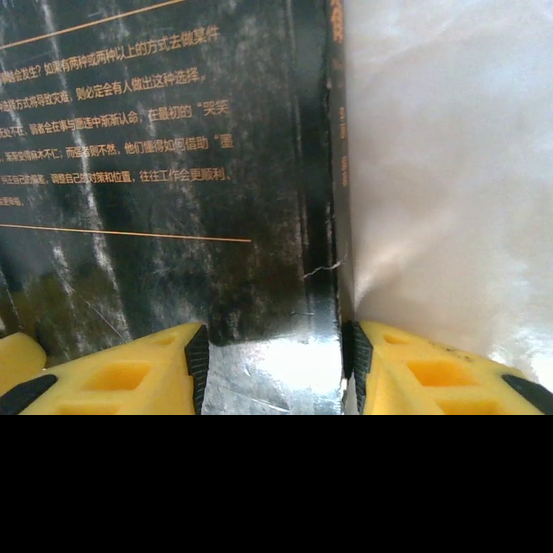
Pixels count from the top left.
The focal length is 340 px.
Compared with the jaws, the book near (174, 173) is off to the left.
